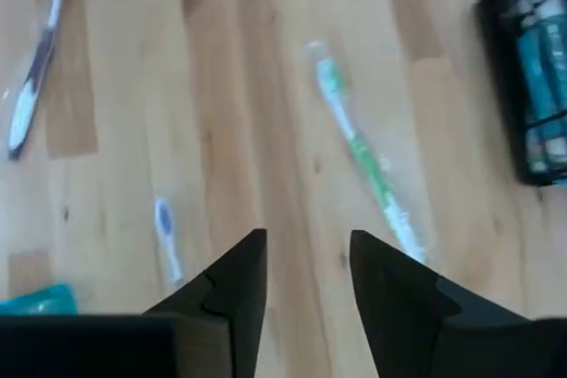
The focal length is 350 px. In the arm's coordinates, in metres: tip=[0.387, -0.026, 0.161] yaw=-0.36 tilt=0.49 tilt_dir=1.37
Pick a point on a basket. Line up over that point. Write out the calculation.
Basket: pixel (558, 89)
Where the gripper would land: (307, 234)
Offset right in the picture ~ 0.169 m
Offset up in the picture ~ 0.098 m
Picture right, in the arm's axes = (cos(yaw), sin(yaw)) = (cos(-0.36), sin(-0.36)) = (0.936, -0.352)
Picture up, in the arm's axes = (-sin(yaw), cos(yaw)) = (0.352, 0.936)
Move = offset right * picture right + offset up * picture up = 0.169 * (0.936, -0.352) + 0.098 * (0.352, 0.936) = (0.193, 0.032) m
New position = tip + move = (0.387, -0.026) + (0.193, 0.032) = (0.580, 0.006) m
Distance to move = sqrt(0.193**2 + 0.032**2) = 0.196 m
Lined up already (within 0.02 m)? 0.196 >= 0.02, so no
